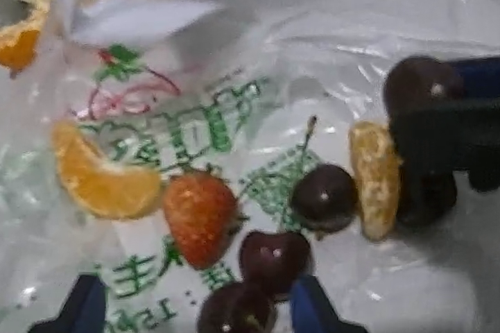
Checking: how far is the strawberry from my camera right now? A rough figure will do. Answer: ~0.17 meters
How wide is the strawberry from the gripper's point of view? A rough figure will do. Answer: ~0.03 meters
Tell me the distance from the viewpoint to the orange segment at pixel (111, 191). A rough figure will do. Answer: ~0.20 meters
